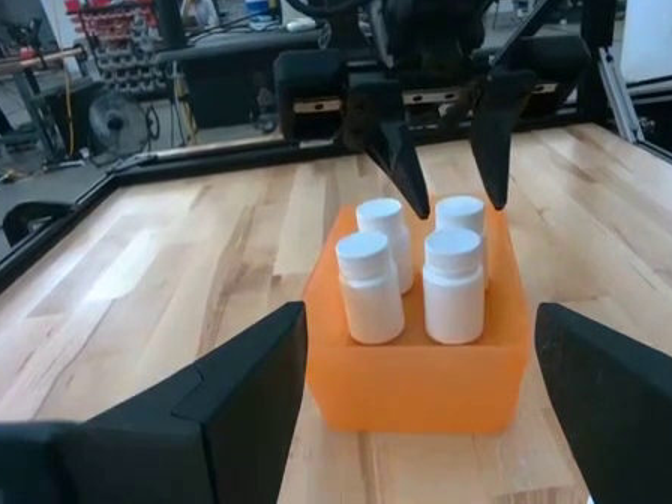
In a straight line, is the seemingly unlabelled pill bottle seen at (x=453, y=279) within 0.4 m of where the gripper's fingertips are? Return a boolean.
true

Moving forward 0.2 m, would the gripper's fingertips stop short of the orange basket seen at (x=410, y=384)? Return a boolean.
false

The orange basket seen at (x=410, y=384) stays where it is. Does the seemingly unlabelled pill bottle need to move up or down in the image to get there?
down

